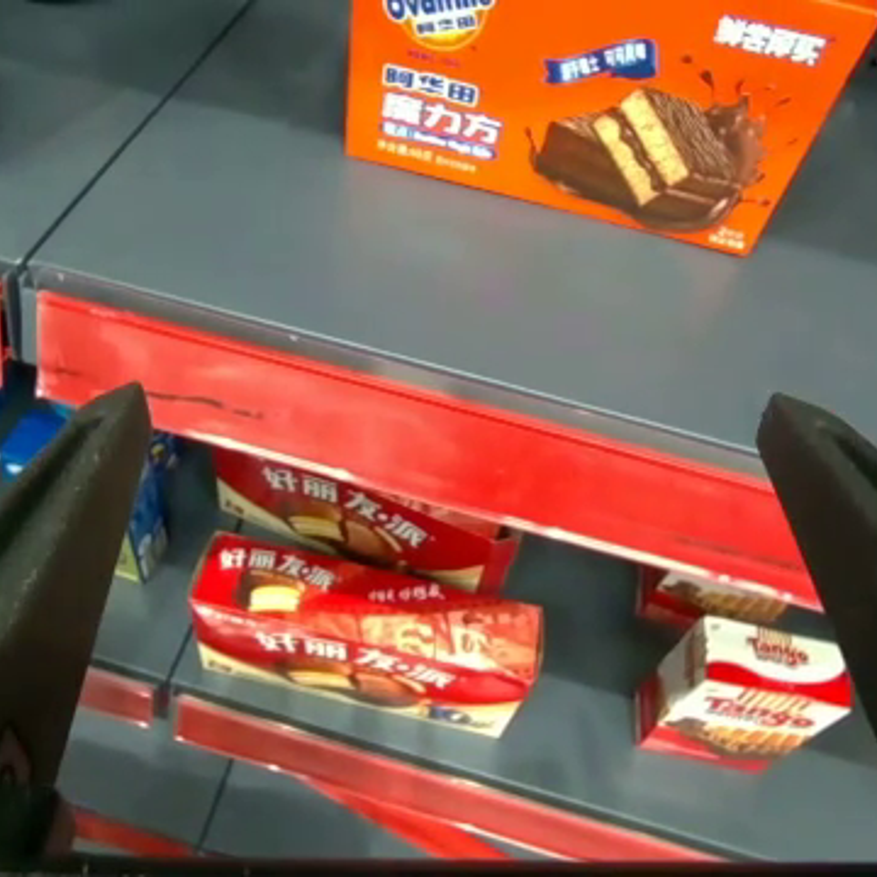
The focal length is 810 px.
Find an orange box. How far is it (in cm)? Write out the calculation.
Location: (619, 110)
Edge pixels: (347, 126), (819, 126)
Span in the image = 819 - 347 = 472 px
True span ≈ 17.6 cm
Depth = focal length · true span / span in the image = 810 · 17.6 / 472 = 30.2 cm
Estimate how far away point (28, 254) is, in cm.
28.8
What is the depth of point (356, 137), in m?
0.332
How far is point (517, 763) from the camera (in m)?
0.594
